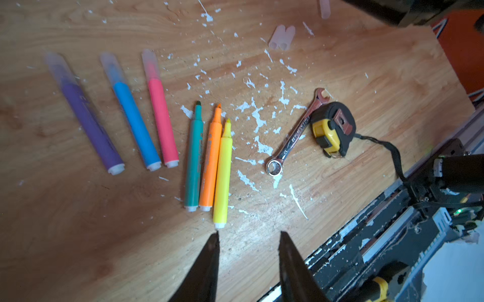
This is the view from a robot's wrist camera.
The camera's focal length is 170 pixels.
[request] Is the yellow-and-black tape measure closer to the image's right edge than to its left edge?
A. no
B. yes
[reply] B
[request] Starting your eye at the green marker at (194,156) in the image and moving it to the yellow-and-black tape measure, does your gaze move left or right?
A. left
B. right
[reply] B
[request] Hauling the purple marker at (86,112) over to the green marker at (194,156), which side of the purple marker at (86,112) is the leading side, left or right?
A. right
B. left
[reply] A
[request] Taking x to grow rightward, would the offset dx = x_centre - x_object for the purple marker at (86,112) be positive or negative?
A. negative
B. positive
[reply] B
